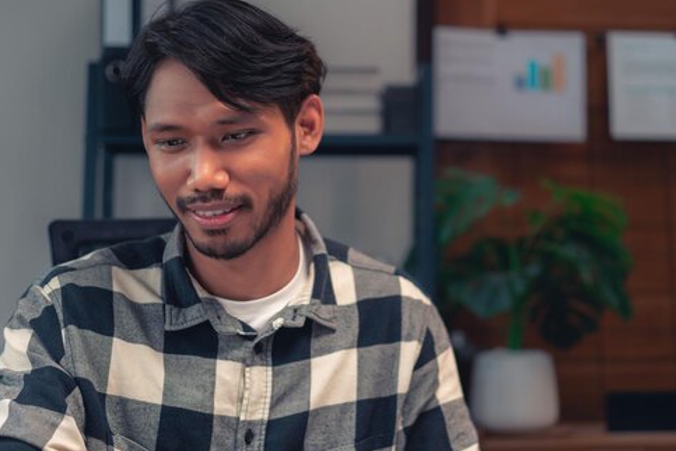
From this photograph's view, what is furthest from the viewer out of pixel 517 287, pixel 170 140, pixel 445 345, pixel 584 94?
pixel 584 94

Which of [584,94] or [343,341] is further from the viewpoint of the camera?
[584,94]

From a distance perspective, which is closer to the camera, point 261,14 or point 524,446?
point 261,14

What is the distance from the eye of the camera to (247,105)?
1007mm

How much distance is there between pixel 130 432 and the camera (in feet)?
3.42

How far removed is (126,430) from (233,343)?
6.2 inches

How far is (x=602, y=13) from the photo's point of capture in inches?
82.6

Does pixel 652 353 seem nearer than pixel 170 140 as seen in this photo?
No

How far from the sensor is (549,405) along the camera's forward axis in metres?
1.79

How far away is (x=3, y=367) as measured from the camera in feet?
3.24

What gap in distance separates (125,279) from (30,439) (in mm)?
262

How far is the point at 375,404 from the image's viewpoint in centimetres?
113

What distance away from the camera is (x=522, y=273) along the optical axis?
5.69ft

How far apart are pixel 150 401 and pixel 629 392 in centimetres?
121

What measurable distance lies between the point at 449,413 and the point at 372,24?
1.10m

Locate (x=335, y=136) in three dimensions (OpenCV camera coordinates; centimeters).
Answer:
(-1, -17, 172)

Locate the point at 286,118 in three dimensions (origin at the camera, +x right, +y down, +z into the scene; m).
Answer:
(-0.06, -0.13, 1.07)

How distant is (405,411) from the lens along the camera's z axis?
3.77ft

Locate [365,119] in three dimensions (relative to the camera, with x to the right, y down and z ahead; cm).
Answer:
(6, -23, 194)

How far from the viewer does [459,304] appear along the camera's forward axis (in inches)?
69.8

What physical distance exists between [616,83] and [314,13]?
0.72 meters

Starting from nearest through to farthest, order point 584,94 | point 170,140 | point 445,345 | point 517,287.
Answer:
point 170,140 → point 445,345 → point 517,287 → point 584,94

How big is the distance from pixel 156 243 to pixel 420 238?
27.2 inches
